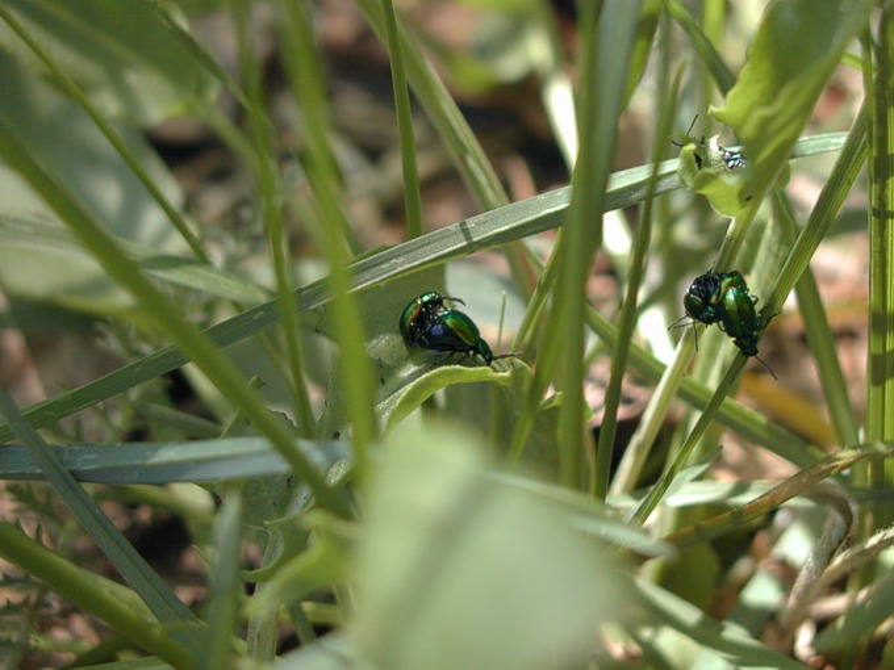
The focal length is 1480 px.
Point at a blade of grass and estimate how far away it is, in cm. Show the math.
Pixel: (633, 302)
Edges: (597, 495), (680, 70)
Apparent span = √((680 - 597)² + (495 - 70)²) = 433 px
Physical span ≈ 4.2 cm
Depth = focal length × physical span / apparent span = 1480 × 4.2 / 433 = 14.4 cm
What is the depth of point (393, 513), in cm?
9.5
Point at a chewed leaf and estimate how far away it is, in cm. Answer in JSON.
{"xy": [713, 176], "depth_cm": 13.5}
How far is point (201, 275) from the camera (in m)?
0.170
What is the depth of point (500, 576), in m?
0.095
